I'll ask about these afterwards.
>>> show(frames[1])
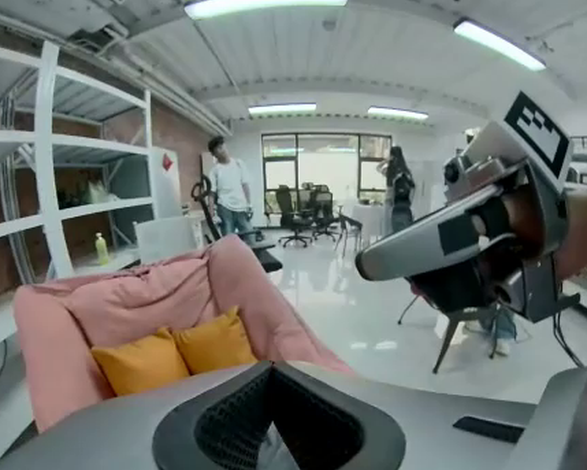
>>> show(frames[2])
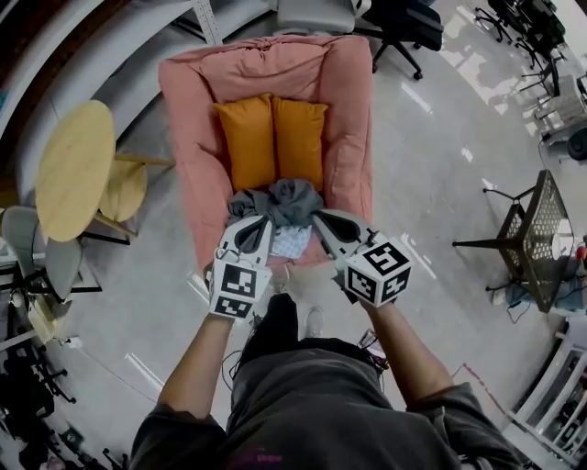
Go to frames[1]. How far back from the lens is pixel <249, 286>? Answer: 56.3cm
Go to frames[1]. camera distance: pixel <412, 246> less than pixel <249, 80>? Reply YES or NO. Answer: YES
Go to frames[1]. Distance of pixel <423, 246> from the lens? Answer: 12.6cm
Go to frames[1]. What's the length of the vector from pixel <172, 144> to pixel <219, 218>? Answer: 182.3cm
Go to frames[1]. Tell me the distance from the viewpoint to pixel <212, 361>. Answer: 38.5cm
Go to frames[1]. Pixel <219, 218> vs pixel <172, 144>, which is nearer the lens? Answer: Pixel <219, 218>
